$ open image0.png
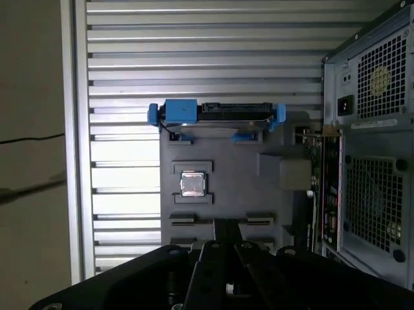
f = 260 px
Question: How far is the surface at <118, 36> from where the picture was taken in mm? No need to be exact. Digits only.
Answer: 366

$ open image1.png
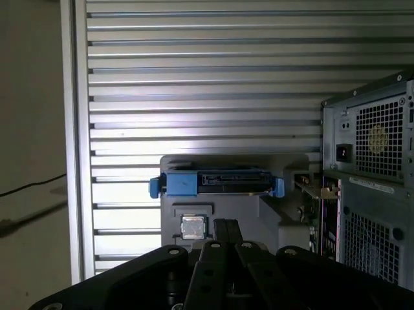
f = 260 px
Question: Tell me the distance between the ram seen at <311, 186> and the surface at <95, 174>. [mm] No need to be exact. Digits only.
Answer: 299

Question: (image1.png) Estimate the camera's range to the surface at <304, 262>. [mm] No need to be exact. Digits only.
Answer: 102

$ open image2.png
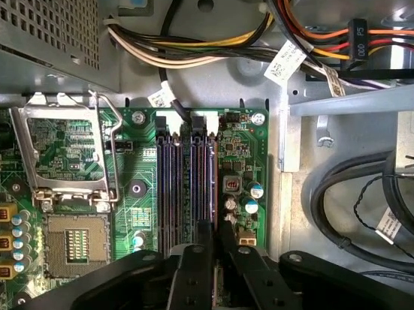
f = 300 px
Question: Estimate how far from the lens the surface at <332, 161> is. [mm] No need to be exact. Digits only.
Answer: 200

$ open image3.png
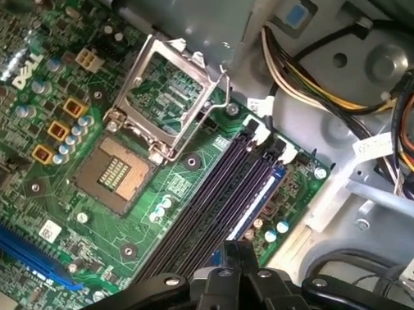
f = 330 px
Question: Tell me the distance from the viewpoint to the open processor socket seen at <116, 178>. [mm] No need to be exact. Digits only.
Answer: 216

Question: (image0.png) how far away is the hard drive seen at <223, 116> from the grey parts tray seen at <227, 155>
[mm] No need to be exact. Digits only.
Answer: 152

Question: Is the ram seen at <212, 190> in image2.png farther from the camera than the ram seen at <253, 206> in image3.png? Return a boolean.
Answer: false

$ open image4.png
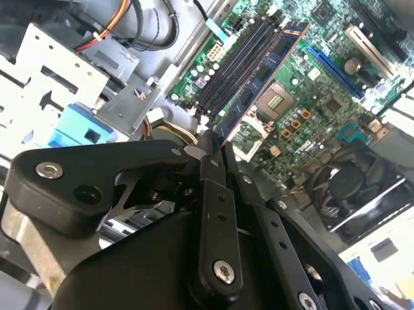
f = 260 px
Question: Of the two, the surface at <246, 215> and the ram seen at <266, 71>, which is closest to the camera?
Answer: surface at <246, 215>

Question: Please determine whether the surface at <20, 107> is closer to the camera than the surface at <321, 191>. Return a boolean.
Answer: true

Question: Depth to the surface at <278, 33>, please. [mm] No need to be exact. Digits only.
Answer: 300

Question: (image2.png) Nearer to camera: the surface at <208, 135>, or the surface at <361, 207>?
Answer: surface at <208, 135>

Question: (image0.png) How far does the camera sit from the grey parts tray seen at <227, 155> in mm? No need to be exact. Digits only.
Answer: 366

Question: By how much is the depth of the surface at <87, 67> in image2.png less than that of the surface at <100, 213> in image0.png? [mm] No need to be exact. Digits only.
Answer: 249

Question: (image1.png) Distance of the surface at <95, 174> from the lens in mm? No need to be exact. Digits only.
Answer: 376

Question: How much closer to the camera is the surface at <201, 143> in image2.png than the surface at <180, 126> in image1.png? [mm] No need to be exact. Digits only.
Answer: 213

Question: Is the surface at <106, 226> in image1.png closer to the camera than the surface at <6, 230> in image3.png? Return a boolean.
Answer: false

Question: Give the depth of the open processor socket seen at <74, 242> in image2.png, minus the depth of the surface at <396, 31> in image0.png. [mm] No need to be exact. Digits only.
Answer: -60

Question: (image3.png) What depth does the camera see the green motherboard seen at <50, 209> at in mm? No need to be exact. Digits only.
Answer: 218

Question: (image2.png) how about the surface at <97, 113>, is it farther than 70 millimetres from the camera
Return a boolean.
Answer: true

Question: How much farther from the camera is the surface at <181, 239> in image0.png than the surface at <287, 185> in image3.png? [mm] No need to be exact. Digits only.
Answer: 154

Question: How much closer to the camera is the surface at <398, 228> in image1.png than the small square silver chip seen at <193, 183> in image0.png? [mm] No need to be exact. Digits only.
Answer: 131

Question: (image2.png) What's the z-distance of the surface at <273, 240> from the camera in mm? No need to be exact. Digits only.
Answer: 201

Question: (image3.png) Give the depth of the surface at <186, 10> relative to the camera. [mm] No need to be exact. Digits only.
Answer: 136

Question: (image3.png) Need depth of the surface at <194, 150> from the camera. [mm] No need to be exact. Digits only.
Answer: 214

